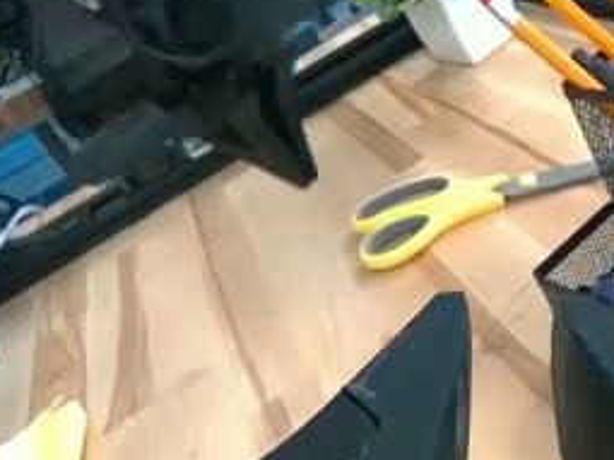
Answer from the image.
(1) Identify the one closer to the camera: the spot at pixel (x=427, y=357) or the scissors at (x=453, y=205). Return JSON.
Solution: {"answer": "spot at pixel (x=427, y=357)"}
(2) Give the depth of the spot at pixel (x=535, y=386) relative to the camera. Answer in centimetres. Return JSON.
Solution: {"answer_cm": 32.1}
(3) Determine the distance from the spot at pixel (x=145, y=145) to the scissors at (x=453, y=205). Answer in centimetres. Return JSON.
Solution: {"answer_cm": 17.7}
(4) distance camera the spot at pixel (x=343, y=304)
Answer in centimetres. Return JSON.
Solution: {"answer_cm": 44.8}
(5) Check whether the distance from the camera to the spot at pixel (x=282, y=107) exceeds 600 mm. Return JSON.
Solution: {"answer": false}
